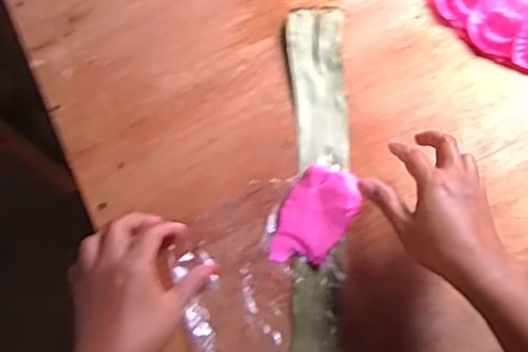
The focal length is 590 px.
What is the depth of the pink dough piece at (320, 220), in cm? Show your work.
Endpoints: (340, 170), (285, 263)
Actual span ≈ 10.1 cm
Span in pixels = √((340 - 285)² + (263 - 170)²) = 108 px
Depth = focal length × actual span / span in pixels = 590 × 10.1 / 108 = 55.2 cm
